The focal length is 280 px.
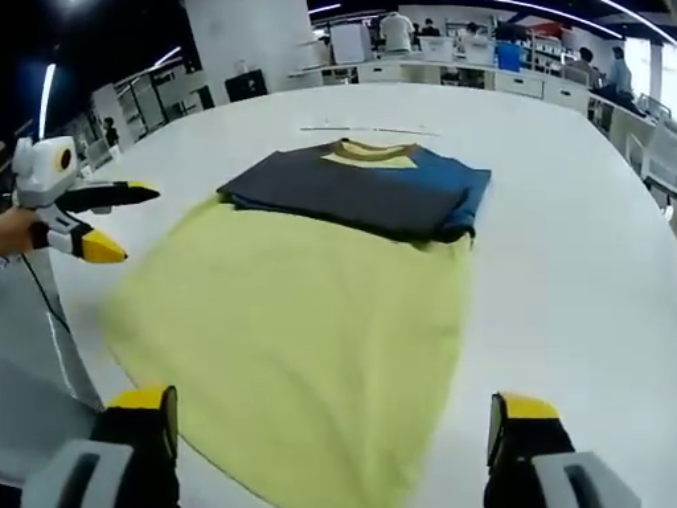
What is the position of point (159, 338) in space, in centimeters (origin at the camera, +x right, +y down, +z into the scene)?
(-15.7, 7.4, 20.1)

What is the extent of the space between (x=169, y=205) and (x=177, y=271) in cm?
19.5

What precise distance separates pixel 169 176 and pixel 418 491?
0.651m

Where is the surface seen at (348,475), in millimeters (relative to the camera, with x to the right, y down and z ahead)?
(7, 117, 114)

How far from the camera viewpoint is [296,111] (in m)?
0.702

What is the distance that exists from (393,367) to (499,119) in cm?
57.2

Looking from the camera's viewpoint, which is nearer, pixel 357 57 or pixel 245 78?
pixel 357 57

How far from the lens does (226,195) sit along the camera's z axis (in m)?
0.361

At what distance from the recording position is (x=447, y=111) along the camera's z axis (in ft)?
1.741

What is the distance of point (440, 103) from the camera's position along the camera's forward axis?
1.934 ft

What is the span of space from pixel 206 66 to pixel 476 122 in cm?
353.2

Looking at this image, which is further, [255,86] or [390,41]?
[390,41]

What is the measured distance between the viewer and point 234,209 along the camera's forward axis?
13.04 inches

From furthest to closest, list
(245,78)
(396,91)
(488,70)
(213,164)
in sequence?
(245,78)
(488,70)
(396,91)
(213,164)

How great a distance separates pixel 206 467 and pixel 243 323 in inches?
4.47

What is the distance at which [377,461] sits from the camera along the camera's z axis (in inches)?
4.63

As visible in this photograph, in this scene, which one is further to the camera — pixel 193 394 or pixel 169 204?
pixel 169 204

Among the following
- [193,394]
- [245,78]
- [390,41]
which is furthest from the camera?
[390,41]

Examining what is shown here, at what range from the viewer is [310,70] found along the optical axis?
7.552 ft

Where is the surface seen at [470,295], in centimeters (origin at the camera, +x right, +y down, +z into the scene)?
(9.5, 3.0, 18.4)

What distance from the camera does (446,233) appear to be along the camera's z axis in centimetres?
23.3

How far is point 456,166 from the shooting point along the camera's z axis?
0.325m

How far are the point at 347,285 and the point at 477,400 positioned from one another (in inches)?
4.95
